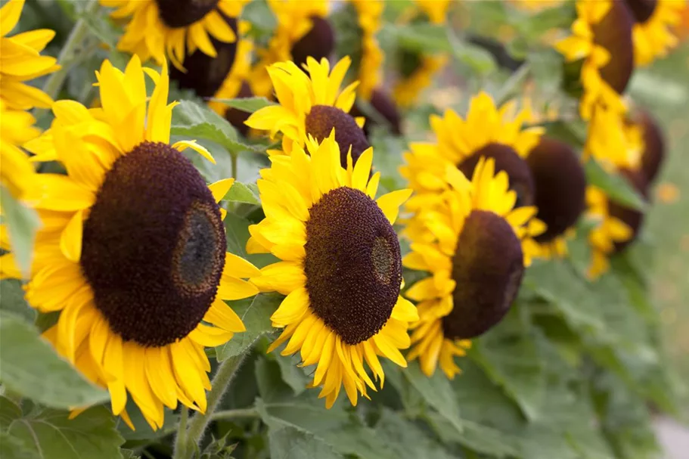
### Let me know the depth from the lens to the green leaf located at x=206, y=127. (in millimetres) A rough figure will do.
754 mm

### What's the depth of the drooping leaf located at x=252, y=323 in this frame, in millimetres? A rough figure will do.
686 mm

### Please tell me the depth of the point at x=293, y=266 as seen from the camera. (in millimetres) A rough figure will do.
694 mm

